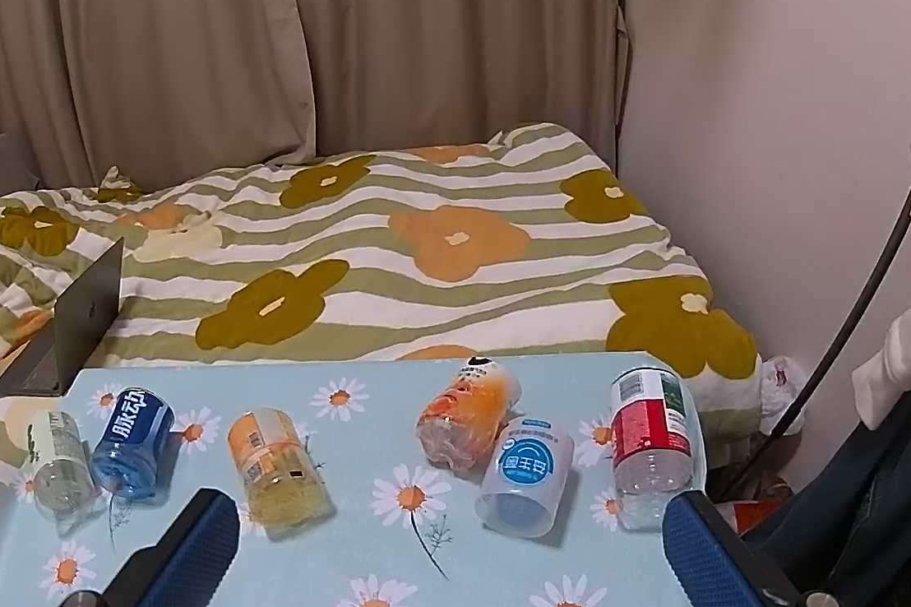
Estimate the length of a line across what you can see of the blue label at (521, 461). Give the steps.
Actual span ≈ 3.9 cm
Edges: (498, 461), (553, 461)
Span in pixels = 553 - 498 = 55 px
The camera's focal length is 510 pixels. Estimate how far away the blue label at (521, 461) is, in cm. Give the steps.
Depth = focal length · actual span / span in pixels = 510 · 3.9 / 55 = 36.2 cm
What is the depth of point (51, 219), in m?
1.064
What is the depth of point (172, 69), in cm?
123.3
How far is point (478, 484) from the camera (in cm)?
40.2
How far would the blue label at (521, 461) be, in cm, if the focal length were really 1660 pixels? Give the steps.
Depth = focal length · actual span / span in pixels = 1660 · 3.9 / 55 = 117.7 cm
